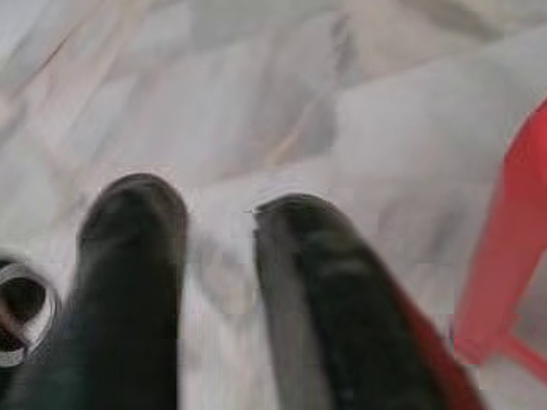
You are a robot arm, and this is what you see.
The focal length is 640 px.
What depth does the camera see the spot at pixel <282, 51> at? No need to be exact. -> 1.2m
Please estimate how far the spot at pixel <282, 51> lies from the spot at pixel <426, 98>. No need to be exact. -> 0.3m
Distance of the spot at pixel <426, 98> from the lens? No need to be exact. -> 1.1m
please estimate depth for the spot at pixel <74, 191>
No need to be exact. -> 1.2m
In terms of depth, which comes first from the camera: the spot at pixel <435, 122> or the spot at pixel <141, 96>? -> The spot at pixel <435, 122>
Depth estimate for the spot at pixel <100, 152>, please. No need to be exact. -> 1.2m
Based on this photo, what's the distance between the spot at pixel <435, 122> and the spot at pixel <100, 152>? No need to be exact. -> 0.6m
How far from the camera would you say the spot at pixel <323, 136> is? No need to be exact. -> 1.1m
